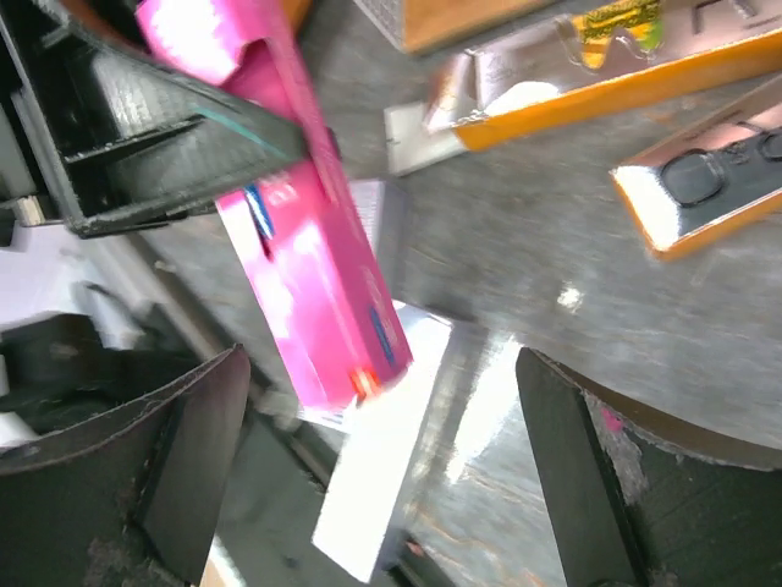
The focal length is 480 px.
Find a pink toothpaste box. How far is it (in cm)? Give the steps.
Pixel: (295, 229)
Edge pixels: (220, 214), (339, 163)
Apparent size = √((339 - 220)² + (214 - 163)²) = 129 px
Actual size ≈ 4.7 cm
Depth = focal length · actual size / apparent size = 480 · 4.7 / 129 = 17.5 cm
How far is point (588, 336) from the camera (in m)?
0.270
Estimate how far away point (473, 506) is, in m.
0.294
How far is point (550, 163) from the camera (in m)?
0.295
